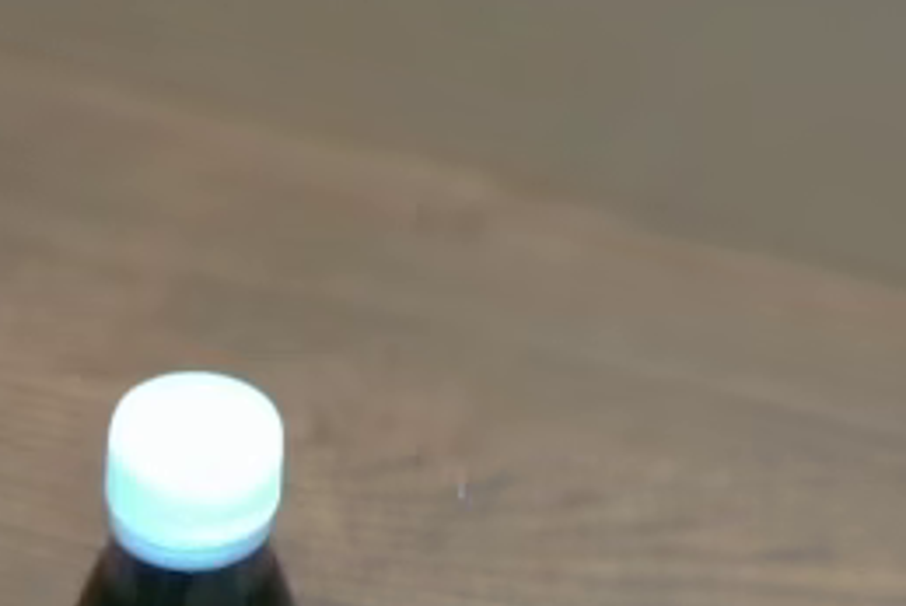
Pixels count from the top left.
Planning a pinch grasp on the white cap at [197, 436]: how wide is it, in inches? Something like 1.1 inches.
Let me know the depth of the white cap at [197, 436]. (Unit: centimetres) Roughly 19.5 centimetres from the viewpoint.
